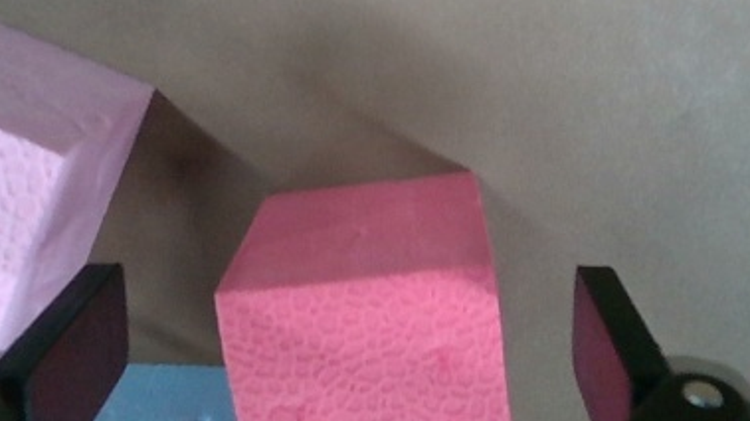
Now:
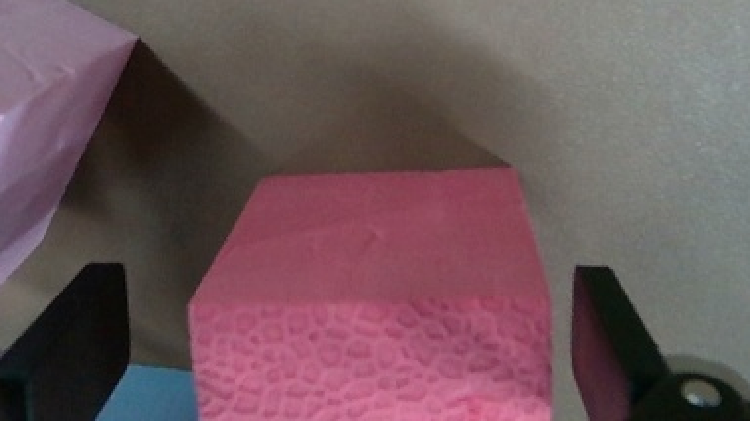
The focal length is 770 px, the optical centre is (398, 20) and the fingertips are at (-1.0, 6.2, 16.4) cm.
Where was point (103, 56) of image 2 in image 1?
[129, 105]
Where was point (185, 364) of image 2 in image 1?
[213, 355]
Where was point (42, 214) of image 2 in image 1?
[87, 238]
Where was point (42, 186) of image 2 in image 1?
[87, 215]
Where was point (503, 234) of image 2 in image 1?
[460, 222]
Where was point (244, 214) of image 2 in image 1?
[254, 224]
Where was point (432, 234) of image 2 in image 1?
[404, 227]
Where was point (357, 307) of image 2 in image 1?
[345, 285]
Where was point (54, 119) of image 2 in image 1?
[96, 159]
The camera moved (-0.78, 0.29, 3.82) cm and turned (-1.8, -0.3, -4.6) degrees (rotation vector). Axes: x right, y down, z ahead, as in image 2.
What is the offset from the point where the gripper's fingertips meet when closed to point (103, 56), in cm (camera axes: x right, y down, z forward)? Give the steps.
Match in image 1: (129, 105)
Lens distortion: small
Without the rotation = (129, 105) rotated by (1.8, 0.3, 4.6) degrees = (129, 59)
Disparity in x = 129 - 103 = 26 px
Pixels from centre = 129 - 398 = -269 px
Depth = (focal length * move right - pixels from centre * move ahead) / disparity = (770 * (-0.78) - (-269) * 3.82) / 26 = (-600.6 - (-1027.58)) / 26 = 426.98 / 26 = 16.4 cm
Right of the camera = (x - centre x) * depth / focal length = (103 - 398) * 16.4 / 770 = -6.3 cm
Down from the camera = (y - centre y) * depth / focal length = (56 - 20) * 16.4 / 770 = 0.8 cm
Offset = (right, down, depth) - fingertips = (-6.3, 0.8, 16.4) - (-1.0, 6.2, 16.4) = (-5.3, -5.4, 0.0) cm
Would closing now pinch that exact spot? no
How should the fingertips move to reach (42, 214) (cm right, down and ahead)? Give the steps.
Match in image 1: (87, 238)
Lens distortion: small
Without the rotation = (87, 238) rotated by (1.8, 0.3, 4.6) degrees = (79, 187)
Disparity in x = 79 - 42 = 37 px
Pixels from centre = 79 - 398 = -319 px
Depth = (focal length * move right - pixels from centre * move ahead) / disparity = (770 * (-0.78) - (-319) * 3.82) / 37 = (-600.6 - (-1218.58)) / 37 = 617.98 / 37 = 16.7 cm
Right of the camera = (x - centre x) * depth / focal length = (42 - 398) * 16.7 / 770 = -7.7 cm
Down from the camera = (y - centre y) * depth / focal length = (214 - 20) * 16.7 / 770 = 4.2 cm
Offset = (right, down, depth) - fingertips = (-7.7, 4.2, 16.7) - (-1.0, 6.2, 16.4) = (-6.7, -2.0, 0.3) cm
Would closing now pinch that exact spot? no
